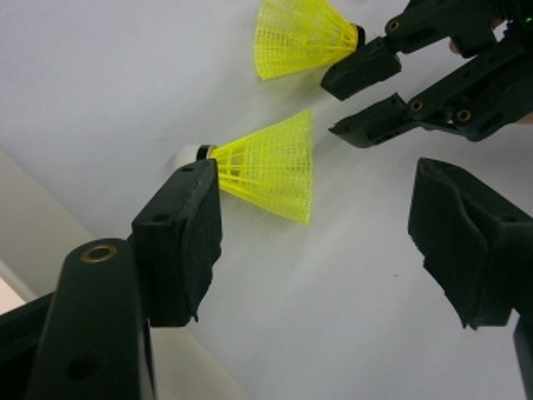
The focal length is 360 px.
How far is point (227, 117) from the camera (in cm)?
23.7
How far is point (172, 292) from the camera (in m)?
0.078
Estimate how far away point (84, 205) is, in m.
0.209
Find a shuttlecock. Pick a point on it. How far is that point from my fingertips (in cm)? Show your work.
Where the fingertips would meet: pixel (307, 184), depth ≈ 10.8 cm
Shuttlecock: pixel (307, 37), depth ≈ 21.9 cm
Forward = object depth - fingertip depth = 21.9 - 10.8 = 11.1 cm
Right of the fingertips ≈ 0.5 cm
Down from the fingertips ≈ -9.4 cm
Distance = sqrt(forward^2 + right^2 + down^2) = sqrt(11.1^2 + 0.5^2 + (-9.4)^2) = 14.6 cm
